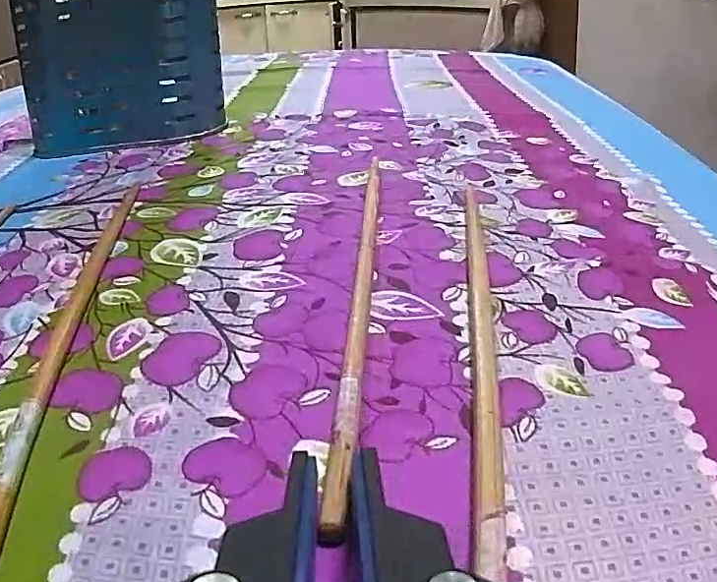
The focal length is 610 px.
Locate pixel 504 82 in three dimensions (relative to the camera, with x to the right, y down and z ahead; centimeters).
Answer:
(14.3, -20.6, 55.9)

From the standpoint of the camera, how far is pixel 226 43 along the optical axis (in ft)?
9.80

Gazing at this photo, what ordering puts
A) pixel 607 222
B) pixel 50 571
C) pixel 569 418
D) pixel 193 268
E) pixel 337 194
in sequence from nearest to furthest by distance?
pixel 50 571
pixel 569 418
pixel 193 268
pixel 607 222
pixel 337 194

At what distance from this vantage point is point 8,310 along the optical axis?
0.20 meters

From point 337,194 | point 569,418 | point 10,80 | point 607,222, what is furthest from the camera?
point 10,80

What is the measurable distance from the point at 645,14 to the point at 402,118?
138.5cm

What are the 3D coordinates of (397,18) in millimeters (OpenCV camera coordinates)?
(120, -805, 1651)

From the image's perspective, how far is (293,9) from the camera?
2920 millimetres

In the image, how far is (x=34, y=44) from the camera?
1.134ft

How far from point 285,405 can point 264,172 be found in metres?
0.19

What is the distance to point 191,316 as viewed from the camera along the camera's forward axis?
195mm

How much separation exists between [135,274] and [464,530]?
0.16 m

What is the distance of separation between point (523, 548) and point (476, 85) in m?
0.50

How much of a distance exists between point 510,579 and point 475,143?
29.8 centimetres

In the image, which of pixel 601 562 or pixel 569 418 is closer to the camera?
pixel 601 562

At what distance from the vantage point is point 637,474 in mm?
130

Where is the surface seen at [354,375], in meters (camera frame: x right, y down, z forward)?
(-0.001, 0.023, 0.162)

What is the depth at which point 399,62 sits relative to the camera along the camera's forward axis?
66.0 centimetres

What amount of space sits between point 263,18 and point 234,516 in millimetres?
3221

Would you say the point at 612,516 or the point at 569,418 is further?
the point at 569,418

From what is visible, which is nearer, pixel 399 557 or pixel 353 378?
pixel 399 557

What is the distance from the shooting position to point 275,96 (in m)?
0.50

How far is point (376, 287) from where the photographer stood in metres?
0.21
